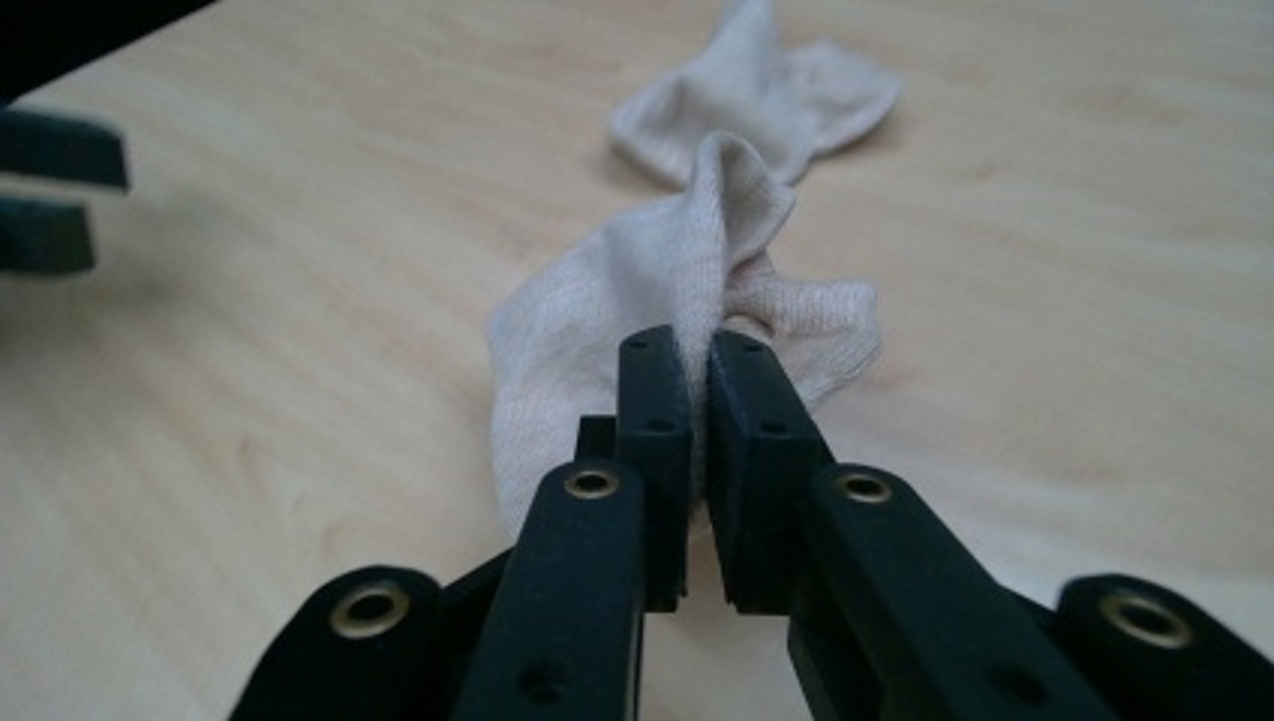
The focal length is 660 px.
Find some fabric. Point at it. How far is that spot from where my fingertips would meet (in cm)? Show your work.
Where the fingertips would meet: at (687, 398), depth: about 11.2 cm
Fabric: at (803, 97), depth: about 26.1 cm
Forward = object depth - fingertip depth = 26.1 - 11.2 = 14.9 cm
Right of the fingertips: about 5.9 cm
Down from the fingertips: about -11.2 cm
Distance = sqrt(forward^2 + right^2 + down^2) = sqrt(14.9^2 + 5.9^2 + (-11.2)^2) = 19.6 cm
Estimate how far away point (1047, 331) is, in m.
0.186
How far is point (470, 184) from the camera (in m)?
0.261
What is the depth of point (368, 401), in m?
0.200
